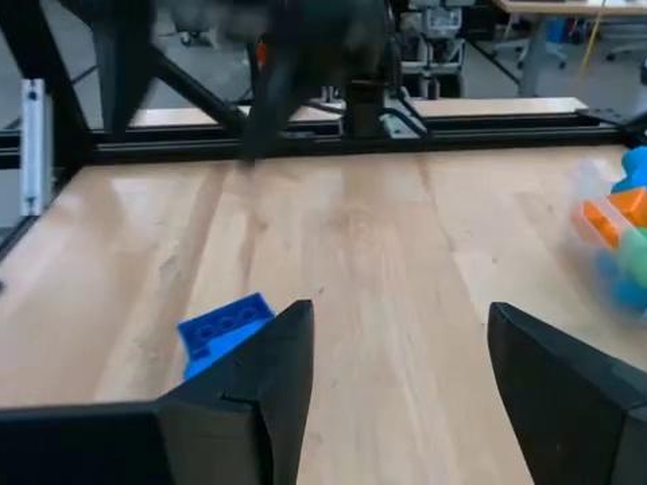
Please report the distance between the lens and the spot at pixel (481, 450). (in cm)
25.3 cm
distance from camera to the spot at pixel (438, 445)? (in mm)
257 mm
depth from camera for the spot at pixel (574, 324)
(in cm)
32.3 cm
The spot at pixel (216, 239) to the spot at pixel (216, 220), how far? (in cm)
3.3 cm
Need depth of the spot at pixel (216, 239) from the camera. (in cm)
43.7 cm
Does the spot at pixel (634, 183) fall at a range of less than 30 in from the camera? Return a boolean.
true
